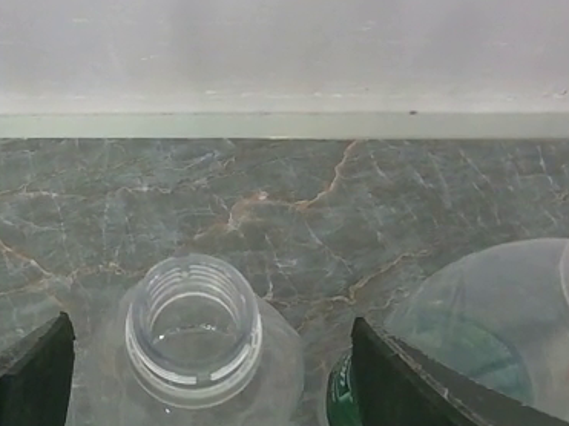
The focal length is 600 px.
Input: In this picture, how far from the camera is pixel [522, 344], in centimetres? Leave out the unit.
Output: 15.4
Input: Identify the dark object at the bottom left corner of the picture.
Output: a gripper finger
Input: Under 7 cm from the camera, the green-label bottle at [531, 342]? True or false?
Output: False.
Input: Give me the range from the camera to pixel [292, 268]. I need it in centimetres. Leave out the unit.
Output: 35.6
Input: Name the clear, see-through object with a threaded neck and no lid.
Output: an open plastic bottle
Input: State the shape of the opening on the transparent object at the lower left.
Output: round
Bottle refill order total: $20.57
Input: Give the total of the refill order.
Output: $20.57
